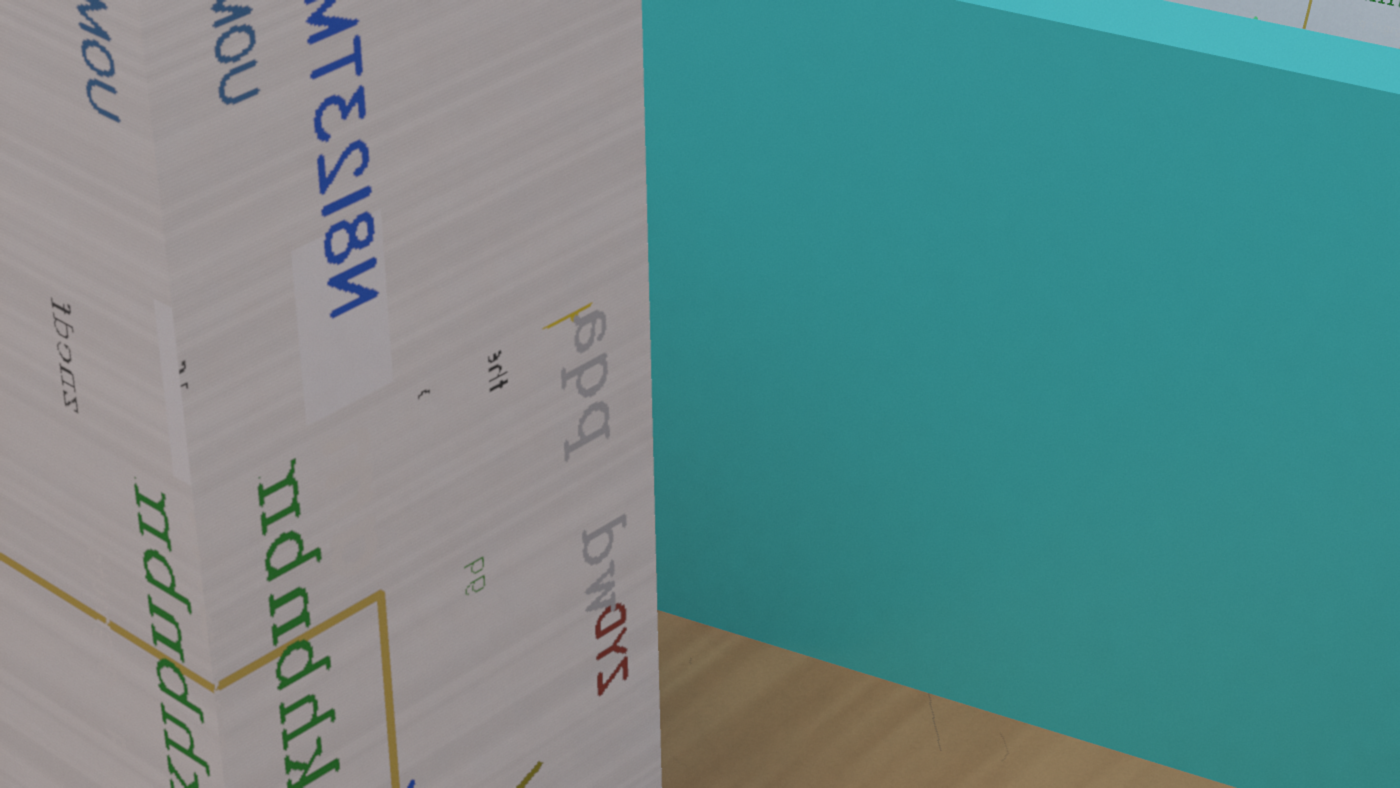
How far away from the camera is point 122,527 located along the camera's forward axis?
0.291 metres

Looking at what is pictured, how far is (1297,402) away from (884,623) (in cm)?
8.7

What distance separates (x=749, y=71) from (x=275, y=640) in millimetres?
217

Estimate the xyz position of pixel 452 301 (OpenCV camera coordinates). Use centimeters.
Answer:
(-2.2, -0.8, 29.6)

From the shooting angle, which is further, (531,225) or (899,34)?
(899,34)

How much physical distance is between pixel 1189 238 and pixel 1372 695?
0.246 feet

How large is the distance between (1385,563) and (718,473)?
0.109 m

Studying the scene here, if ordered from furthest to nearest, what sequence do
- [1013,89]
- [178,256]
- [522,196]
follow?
[1013,89], [522,196], [178,256]

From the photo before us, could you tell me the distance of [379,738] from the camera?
310 mm

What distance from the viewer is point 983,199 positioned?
48.6 centimetres

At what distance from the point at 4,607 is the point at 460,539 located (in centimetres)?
4.3

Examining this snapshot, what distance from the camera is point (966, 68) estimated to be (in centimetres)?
47.7

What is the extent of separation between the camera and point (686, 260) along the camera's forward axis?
0.519m

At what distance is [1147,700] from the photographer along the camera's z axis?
51.5cm

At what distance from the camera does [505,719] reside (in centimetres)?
32.2

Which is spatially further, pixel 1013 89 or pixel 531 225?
pixel 1013 89

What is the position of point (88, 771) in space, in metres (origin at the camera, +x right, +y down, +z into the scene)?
(-0.056, 0.035, 0.313)

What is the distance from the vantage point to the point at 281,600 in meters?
0.293

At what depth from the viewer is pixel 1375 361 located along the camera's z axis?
467 mm

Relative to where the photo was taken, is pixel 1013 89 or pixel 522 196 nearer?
pixel 522 196

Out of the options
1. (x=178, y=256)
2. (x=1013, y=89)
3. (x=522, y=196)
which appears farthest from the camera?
(x=1013, y=89)

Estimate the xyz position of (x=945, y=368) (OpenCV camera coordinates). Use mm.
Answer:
(36, -4, 504)

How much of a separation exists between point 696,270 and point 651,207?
12 mm
